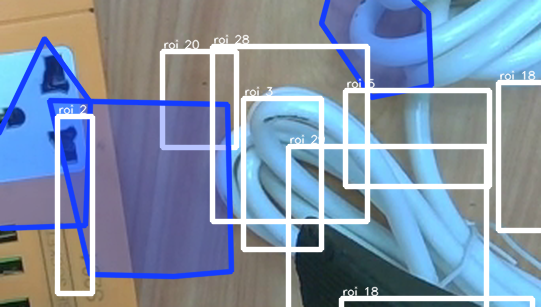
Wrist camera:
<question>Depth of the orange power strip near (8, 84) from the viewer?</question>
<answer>approximately 168 millimetres</answer>
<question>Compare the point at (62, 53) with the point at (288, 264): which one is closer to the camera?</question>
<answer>the point at (62, 53)</answer>
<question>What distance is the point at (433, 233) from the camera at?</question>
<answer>approximately 210 millimetres</answer>
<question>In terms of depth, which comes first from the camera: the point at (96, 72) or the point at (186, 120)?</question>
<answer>the point at (96, 72)</answer>
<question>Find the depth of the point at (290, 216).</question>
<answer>approximately 216 millimetres</answer>
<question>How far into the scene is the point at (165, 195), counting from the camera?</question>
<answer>approximately 217 millimetres</answer>
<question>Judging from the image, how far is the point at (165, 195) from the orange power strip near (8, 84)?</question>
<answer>approximately 67 millimetres</answer>
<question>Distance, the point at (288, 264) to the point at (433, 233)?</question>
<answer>approximately 48 millimetres</answer>
